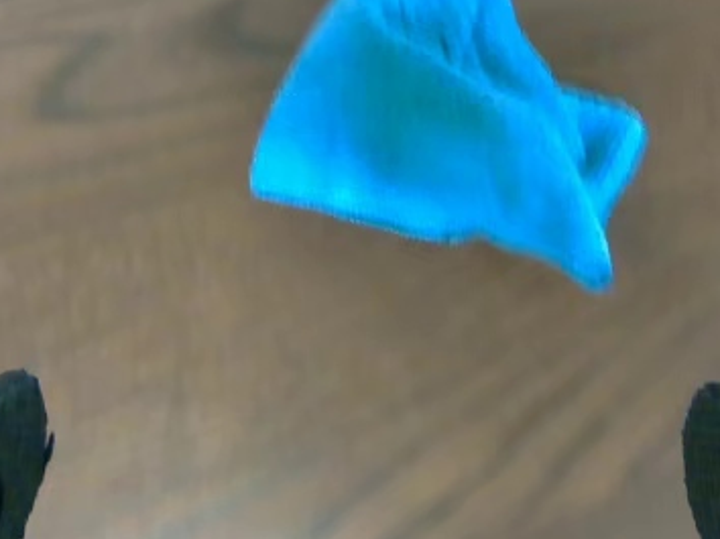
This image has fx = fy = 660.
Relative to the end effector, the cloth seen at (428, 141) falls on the right.
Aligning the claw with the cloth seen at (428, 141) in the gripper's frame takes 1 inch to the right and 1 inch down.
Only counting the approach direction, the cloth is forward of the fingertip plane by 7 inches.
